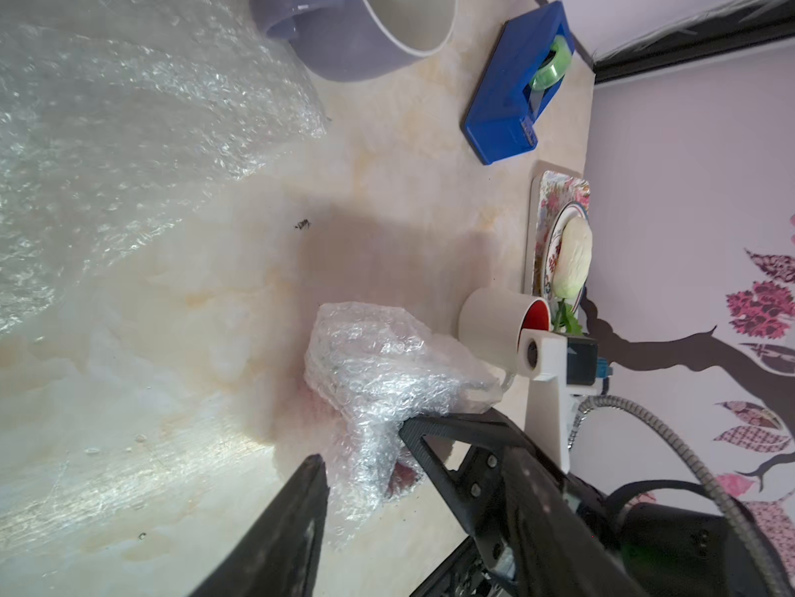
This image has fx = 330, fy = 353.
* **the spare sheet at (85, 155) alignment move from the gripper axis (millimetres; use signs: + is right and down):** (-155, -70)
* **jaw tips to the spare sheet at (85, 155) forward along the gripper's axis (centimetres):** 10.7
